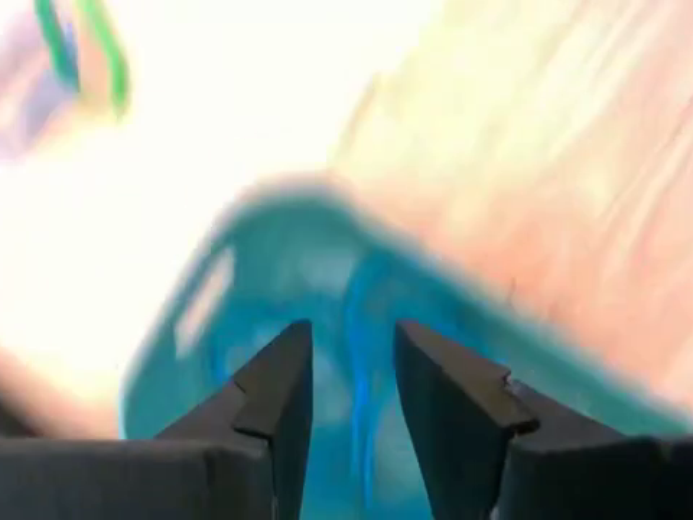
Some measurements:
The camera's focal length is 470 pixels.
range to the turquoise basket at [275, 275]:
18.1 centimetres
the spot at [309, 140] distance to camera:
18.0 centimetres
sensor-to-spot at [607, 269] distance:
17.2 centimetres
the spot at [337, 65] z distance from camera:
17.9 centimetres
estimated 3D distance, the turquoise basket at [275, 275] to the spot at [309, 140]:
5.4 centimetres
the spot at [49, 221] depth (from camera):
19.2 centimetres
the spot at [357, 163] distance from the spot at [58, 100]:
13.2 centimetres
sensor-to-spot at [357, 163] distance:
17.9 centimetres
